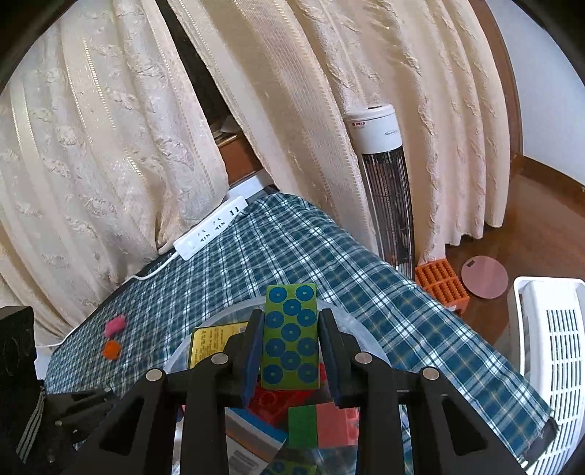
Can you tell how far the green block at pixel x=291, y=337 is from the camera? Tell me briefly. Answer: Close to 4.4 inches.
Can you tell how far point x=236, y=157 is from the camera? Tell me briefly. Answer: Close to 20.0 inches.
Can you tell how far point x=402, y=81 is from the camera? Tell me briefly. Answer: Close to 17.5 inches.
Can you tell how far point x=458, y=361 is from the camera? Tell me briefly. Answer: Close to 4.8 inches.
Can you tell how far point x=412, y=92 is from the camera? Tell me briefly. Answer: Close to 17.7 inches.
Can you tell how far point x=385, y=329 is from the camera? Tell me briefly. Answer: Close to 6.8 inches.
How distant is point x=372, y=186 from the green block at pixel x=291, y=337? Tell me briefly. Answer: roughly 19.0 inches
